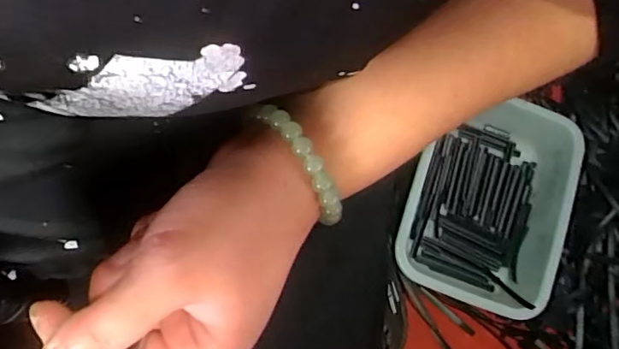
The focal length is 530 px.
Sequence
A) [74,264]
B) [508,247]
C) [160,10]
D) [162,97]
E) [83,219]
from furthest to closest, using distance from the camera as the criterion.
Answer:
[508,247]
[74,264]
[83,219]
[162,97]
[160,10]

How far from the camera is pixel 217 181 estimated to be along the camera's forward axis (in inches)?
7.40

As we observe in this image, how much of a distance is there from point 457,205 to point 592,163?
0.614 ft

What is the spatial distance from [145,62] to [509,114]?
0.695m

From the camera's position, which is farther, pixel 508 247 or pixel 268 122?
pixel 508 247

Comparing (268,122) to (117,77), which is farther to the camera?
(268,122)

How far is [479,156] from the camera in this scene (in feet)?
2.467

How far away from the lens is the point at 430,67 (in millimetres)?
226

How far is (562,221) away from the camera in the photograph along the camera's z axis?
2.228ft

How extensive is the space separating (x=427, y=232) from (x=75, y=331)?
608 millimetres

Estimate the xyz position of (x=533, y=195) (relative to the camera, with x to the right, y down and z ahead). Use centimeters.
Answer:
(30.2, 2.8, 71.2)

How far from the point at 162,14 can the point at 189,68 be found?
2.1cm

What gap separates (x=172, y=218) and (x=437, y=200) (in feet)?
1.963

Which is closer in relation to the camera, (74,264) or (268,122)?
(268,122)

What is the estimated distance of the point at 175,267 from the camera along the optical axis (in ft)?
0.567

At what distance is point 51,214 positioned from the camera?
0.263m

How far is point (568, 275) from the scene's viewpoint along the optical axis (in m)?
0.691

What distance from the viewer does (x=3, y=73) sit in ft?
0.469

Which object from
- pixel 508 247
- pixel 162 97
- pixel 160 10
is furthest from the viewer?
pixel 508 247

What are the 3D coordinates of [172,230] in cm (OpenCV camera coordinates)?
(-4.6, 1.9, 17.8)

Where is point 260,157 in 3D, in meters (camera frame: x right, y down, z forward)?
(-0.018, -0.006, 0.192)

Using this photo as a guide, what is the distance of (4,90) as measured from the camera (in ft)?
0.495

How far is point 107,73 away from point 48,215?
0.502ft
